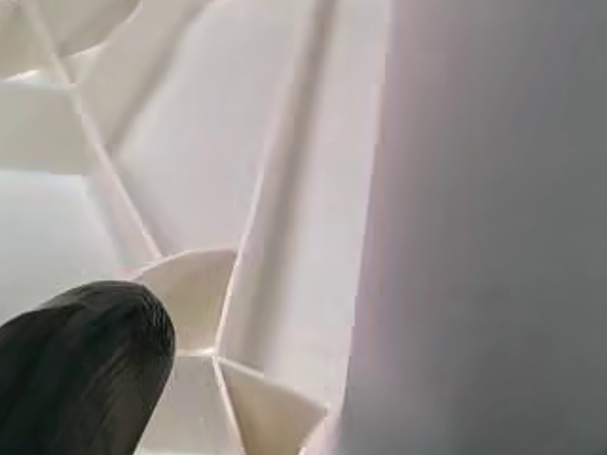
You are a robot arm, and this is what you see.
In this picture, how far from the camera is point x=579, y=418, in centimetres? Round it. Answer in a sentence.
The range from the camera to point x=579, y=418 is 7 cm.

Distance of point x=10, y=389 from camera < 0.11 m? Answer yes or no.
yes

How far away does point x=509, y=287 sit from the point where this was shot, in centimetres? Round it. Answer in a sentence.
Relative to the camera, point x=509, y=287 sits at a depth of 6 cm.

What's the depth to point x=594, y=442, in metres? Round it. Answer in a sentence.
Point x=594, y=442 sits 0.07 m from the camera.

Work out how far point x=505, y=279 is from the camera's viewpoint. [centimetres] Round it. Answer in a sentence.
Point x=505, y=279 lies at roughly 6 cm from the camera.

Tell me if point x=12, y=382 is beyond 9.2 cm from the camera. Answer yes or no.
no

